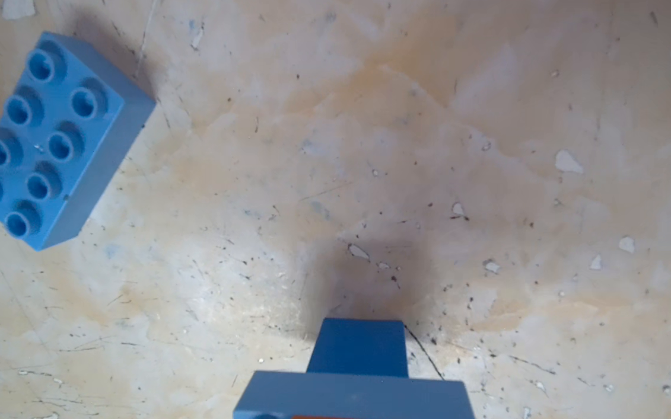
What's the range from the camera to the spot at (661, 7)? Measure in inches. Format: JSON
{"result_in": 5.0}
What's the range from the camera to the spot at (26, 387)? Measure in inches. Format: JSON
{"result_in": 7.1}
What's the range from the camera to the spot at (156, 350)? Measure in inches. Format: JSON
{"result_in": 6.6}
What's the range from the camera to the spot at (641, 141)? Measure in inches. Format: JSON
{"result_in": 5.3}
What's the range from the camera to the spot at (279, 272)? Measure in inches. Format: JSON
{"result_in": 6.1}
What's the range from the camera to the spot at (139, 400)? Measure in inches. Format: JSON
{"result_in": 6.9}
